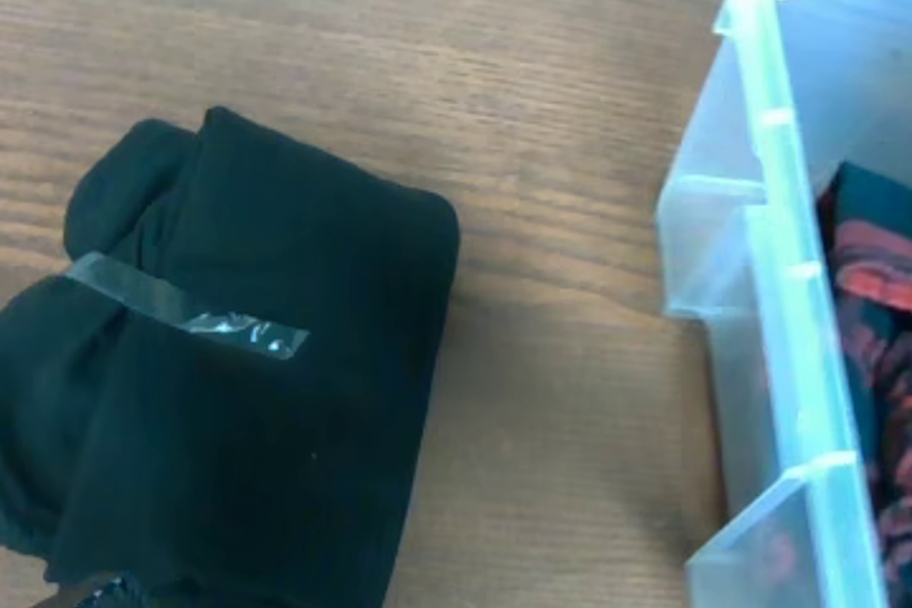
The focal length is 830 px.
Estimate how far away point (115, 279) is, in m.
0.27
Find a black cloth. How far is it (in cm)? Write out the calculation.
Location: (183, 459)
Edges: (16, 299), (413, 459)
Span in the image = √((413 - 16)² + (459 - 299)²) = 428 px
True span ≈ 13.6 cm
Distance = focal length × true span / span in the image = 830 × 13.6 / 428 = 26.4 cm
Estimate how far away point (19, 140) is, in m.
0.33
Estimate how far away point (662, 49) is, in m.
0.43
